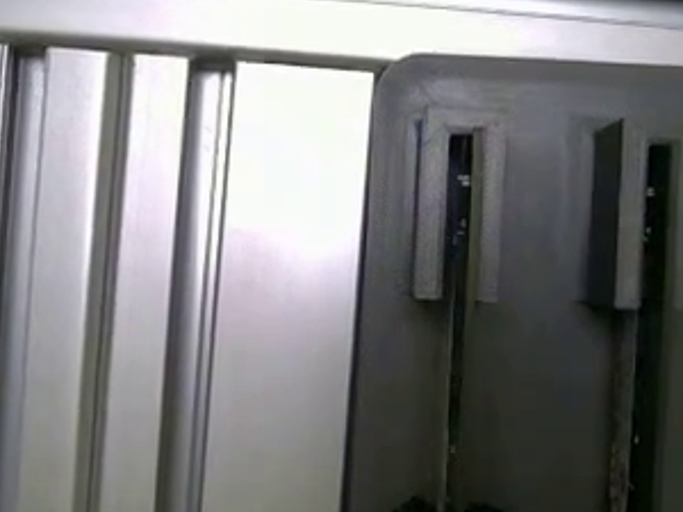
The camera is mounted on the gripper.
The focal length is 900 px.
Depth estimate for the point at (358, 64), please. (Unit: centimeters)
19 centimeters.
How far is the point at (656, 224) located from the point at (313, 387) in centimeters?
8 centimeters.
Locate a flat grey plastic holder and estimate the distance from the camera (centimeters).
(556, 174), 18 centimeters
